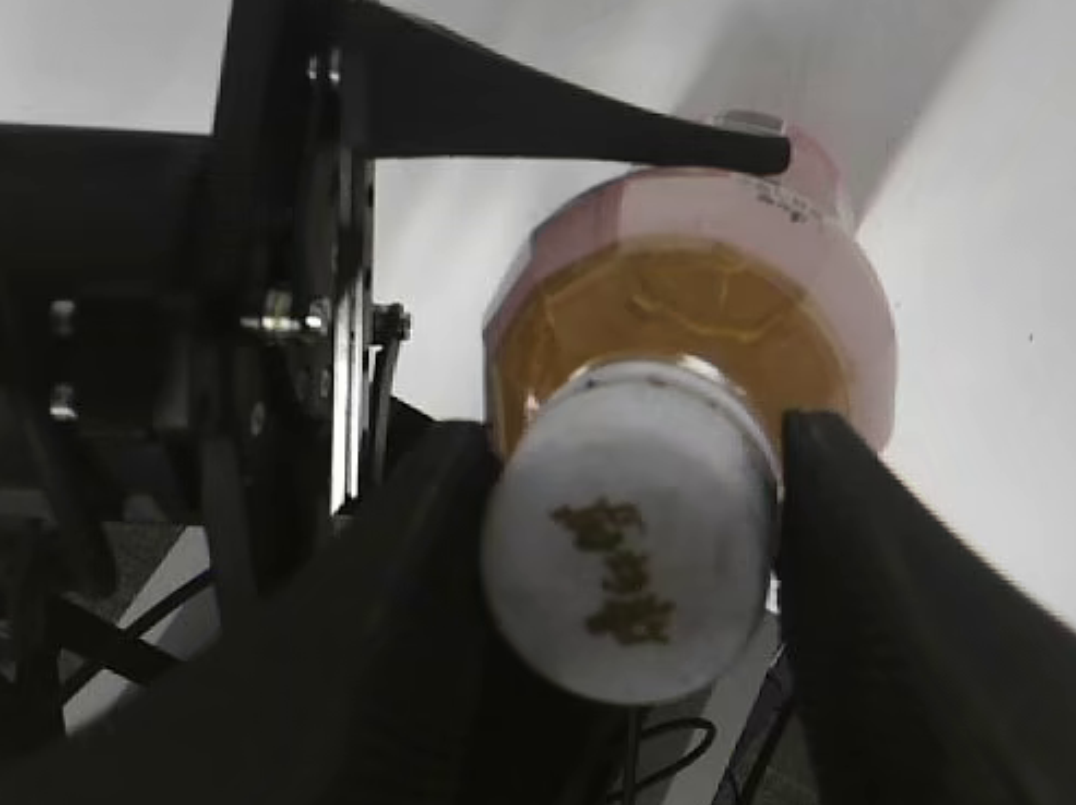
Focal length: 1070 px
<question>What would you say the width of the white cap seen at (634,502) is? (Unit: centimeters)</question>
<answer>I'd estimate 2.7 centimetres.</answer>
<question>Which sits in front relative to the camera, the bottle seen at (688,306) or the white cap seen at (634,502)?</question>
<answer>Should be the white cap.</answer>
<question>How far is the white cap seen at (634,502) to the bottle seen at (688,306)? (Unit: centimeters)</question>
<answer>Around 4.2 centimetres.</answer>
